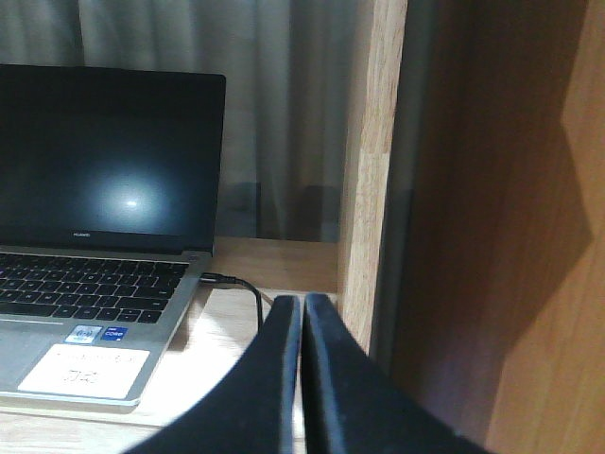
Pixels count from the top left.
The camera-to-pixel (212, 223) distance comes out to 54 cm.
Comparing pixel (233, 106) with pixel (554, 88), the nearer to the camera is pixel (554, 88).
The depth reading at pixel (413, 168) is 74 cm.
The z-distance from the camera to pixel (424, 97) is 70 cm.
